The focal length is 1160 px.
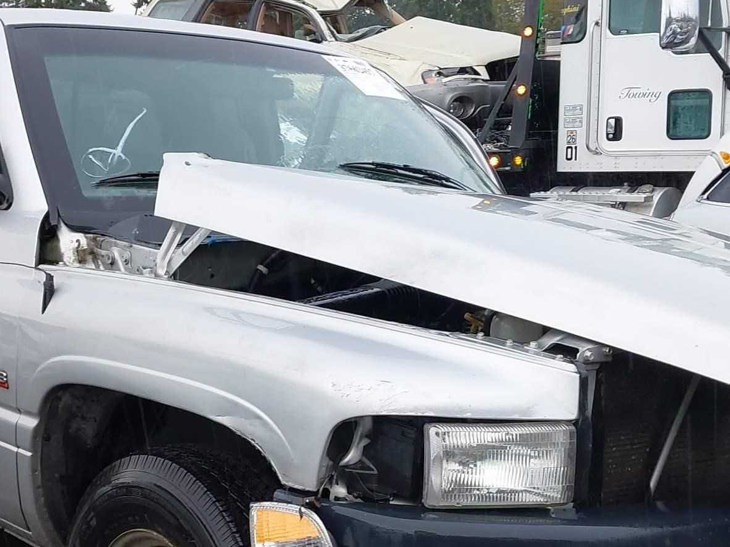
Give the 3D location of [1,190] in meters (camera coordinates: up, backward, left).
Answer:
(0.23, -3.10, 0.99)

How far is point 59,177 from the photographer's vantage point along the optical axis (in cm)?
312

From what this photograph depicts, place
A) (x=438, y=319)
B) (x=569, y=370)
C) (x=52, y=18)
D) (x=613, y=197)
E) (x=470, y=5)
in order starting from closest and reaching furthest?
1. (x=569, y=370)
2. (x=438, y=319)
3. (x=52, y=18)
4. (x=613, y=197)
5. (x=470, y=5)

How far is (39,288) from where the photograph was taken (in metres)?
2.95

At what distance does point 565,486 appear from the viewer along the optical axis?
89.9 inches

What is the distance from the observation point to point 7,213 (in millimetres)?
3109

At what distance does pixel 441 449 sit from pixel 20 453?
4.23 feet

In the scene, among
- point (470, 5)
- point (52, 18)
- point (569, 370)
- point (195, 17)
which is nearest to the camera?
point (569, 370)

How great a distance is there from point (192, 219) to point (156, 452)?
552 millimetres

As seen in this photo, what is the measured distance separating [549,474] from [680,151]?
817 centimetres

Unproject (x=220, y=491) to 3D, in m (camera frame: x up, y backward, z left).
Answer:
(-0.47, -2.45, 0.31)

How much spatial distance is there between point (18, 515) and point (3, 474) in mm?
119

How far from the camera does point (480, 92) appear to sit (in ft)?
40.4

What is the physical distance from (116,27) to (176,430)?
1.44m

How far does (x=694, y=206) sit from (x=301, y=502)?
462 centimetres

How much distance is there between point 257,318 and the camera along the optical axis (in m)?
2.48

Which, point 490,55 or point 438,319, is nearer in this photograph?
point 438,319

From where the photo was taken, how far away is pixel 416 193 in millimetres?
3017

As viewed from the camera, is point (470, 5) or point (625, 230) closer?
point (625, 230)

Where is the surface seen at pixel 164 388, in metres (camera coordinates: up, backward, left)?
(-0.26, -2.54, 0.45)

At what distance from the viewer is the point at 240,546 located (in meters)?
2.36

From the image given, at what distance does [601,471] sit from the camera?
2334 mm

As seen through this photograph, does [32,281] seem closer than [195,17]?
Yes
